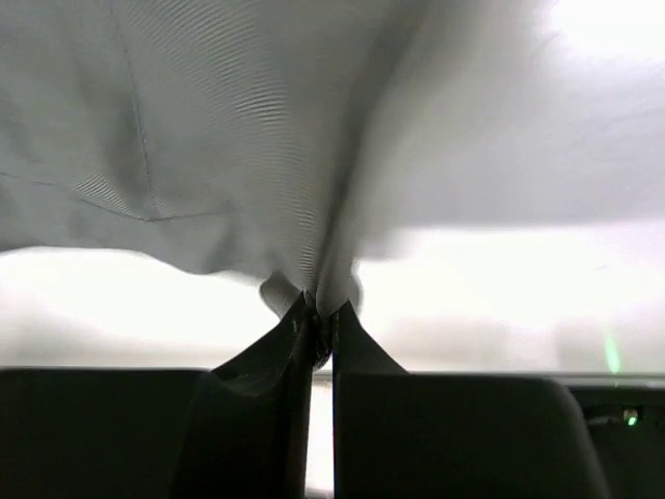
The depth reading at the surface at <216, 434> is 4 centimeters.
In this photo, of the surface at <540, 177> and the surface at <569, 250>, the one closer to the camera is the surface at <540, 177>.
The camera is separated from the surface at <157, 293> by 25 centimeters.
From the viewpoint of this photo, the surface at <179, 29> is 12 centimeters away.
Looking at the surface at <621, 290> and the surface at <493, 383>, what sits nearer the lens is the surface at <493, 383>.
